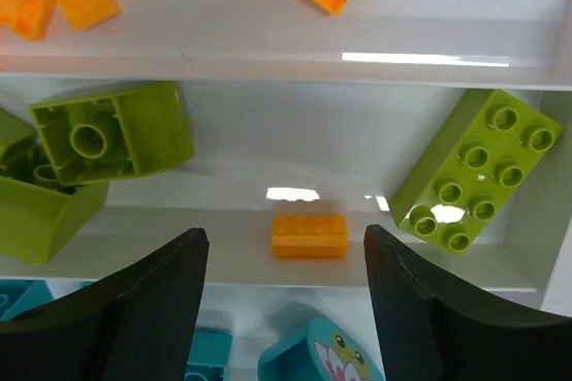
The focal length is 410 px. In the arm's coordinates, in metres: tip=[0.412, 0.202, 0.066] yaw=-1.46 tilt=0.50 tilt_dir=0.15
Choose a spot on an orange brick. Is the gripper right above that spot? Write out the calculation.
Orange brick: at (308, 234)
Spot straight below the gripper: (289, 198)
Gap right in the picture ≈ 0.009 m
Gap up in the picture ≈ -0.011 m
Picture right, in the arm's axes = (cos(yaw), sin(yaw)) = (cos(-1.46), sin(-1.46)) = (0.111, -0.994)
Picture up, in the arm's axes = (-sin(yaw), cos(yaw)) = (0.994, 0.111)
Move = gap right × picture right + gap up × picture up = 0.009 × (0.111, -0.994) + (-0.011) × (0.994, 0.111) = (-0.010, -0.010) m
Target = tip + move = (0.412, 0.202) + (-0.010, -0.010) = (0.402, 0.192) m
Length of the move = √((-0.010)² + (-0.010)²) = 0.014 m
Lined up (within 0.02 m)? 0.014 < 0.02, so yes
